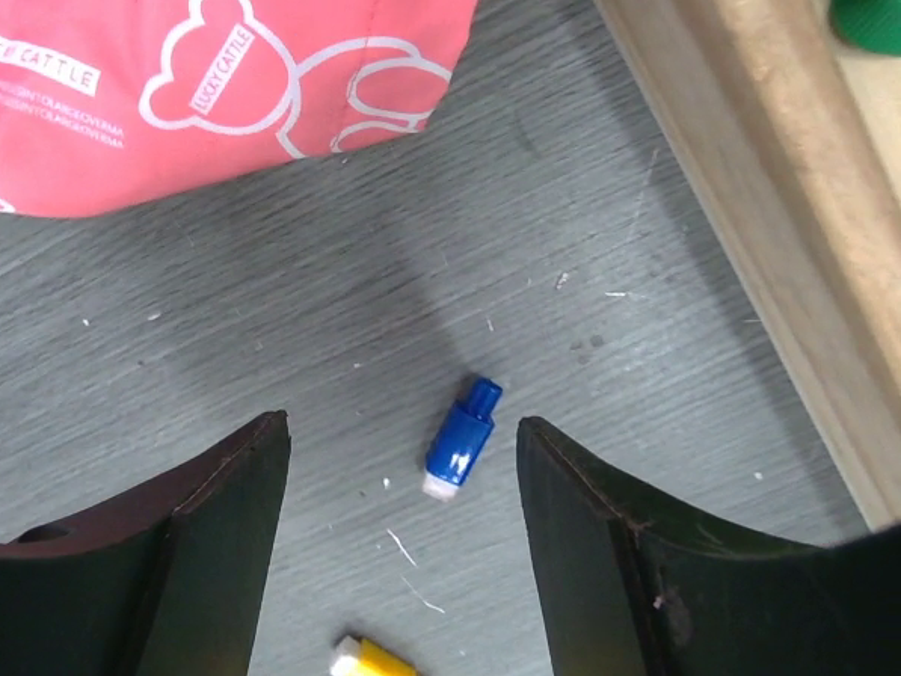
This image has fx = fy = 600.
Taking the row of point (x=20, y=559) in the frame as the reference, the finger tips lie above it.
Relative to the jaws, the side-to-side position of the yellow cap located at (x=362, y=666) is 0.5 inches left.
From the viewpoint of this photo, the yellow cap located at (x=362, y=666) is 8.0 inches away.
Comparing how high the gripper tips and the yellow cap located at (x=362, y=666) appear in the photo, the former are higher.
